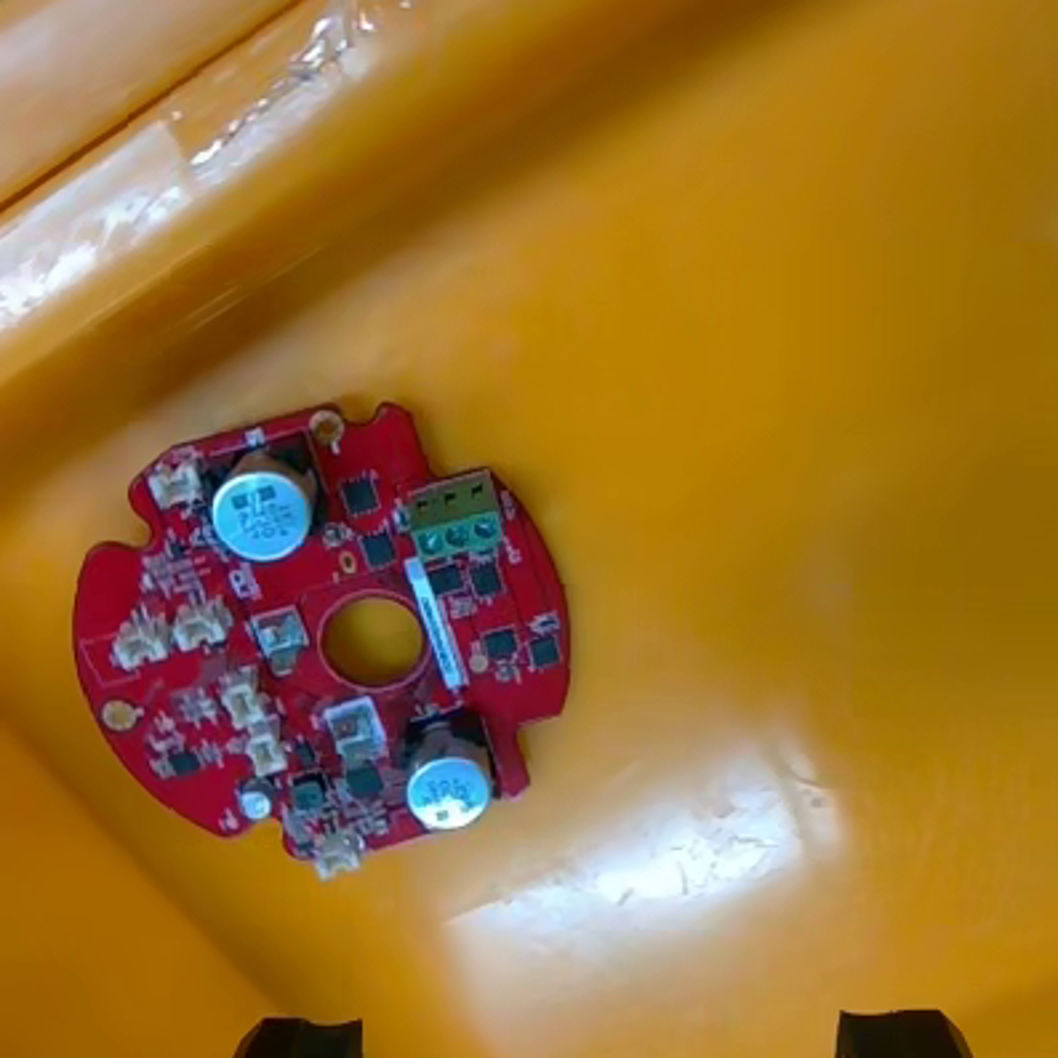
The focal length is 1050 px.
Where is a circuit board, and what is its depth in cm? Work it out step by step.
Pixel: (337, 638)
Edges: (100, 721), (545, 547)
Size in the image = sqrt((545 - 100)**2 + (721 - 547)**2) = 478 px
Actual size ~ 9.0 cm
Depth = focal length * actual size / size in the image = 1050 * 9.0 / 478 = 19.8 cm
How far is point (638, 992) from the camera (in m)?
0.25
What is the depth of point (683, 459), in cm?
19.5
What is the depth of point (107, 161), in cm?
11.2
